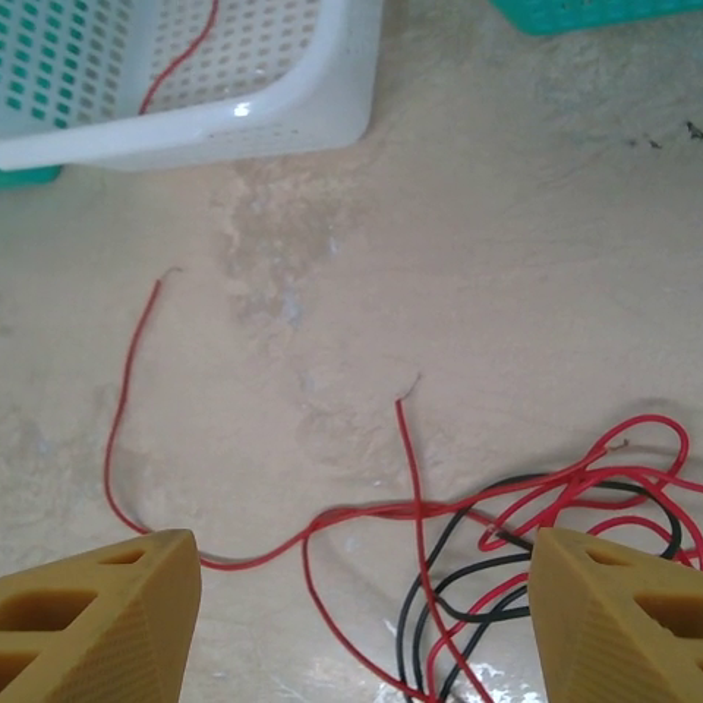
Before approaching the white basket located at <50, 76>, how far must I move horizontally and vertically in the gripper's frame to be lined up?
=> left: 204 mm, then up: 63 mm
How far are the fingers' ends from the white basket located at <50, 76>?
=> 397 mm
